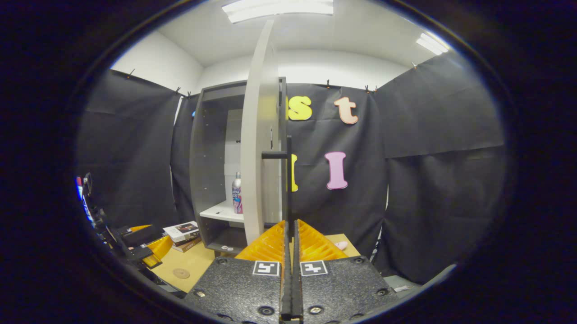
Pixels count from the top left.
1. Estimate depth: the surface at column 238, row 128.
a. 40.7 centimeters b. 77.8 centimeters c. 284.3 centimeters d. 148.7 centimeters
b
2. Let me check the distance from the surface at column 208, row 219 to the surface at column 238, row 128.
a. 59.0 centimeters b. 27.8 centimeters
a
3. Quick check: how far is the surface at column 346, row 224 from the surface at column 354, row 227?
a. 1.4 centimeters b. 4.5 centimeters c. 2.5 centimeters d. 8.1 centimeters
d
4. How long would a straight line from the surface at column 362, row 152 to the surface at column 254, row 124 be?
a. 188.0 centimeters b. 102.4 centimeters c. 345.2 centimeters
b
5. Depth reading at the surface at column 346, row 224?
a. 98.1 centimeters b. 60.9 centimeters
a
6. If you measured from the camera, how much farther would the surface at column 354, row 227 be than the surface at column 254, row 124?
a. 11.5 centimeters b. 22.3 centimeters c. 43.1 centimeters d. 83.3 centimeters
d
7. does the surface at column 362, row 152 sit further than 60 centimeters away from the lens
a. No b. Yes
b
